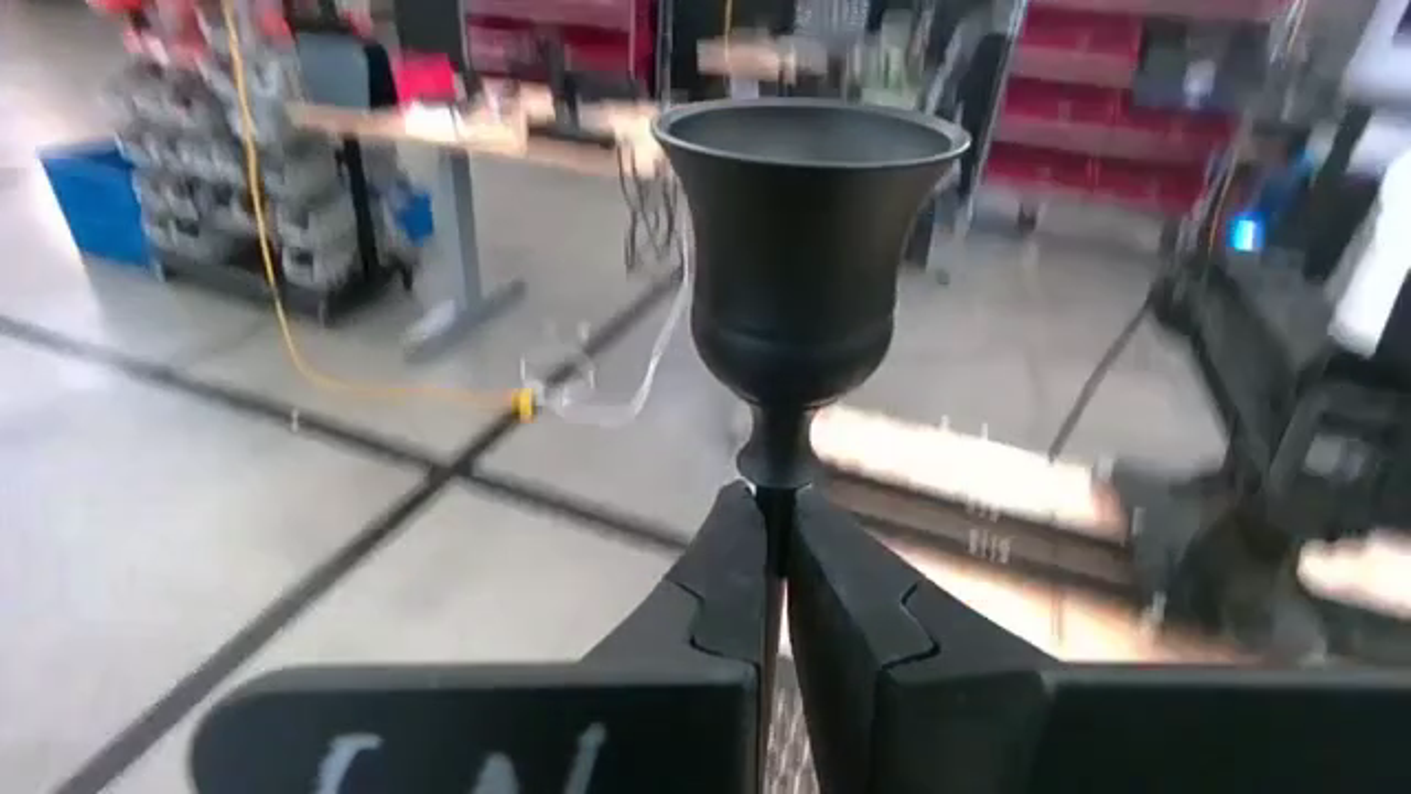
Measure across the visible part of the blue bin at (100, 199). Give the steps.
True span ≈ 48.8 cm
Opposite edges: (81, 141), (109, 262)
Apparent span = sqrt((109 - 81)^2 + (262 - 141)^2) = 124 px
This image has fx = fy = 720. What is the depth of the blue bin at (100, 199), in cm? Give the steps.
Depth = focal length * true span / apparent span = 720 * 48.8 / 124 = 283.4 cm
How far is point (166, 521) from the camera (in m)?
1.73
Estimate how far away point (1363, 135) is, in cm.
302.0
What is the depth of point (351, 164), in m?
2.55
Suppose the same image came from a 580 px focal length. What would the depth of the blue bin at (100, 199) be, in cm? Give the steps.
Depth = focal length * true span / apparent span = 580 * 48.8 / 124 = 228.3 cm
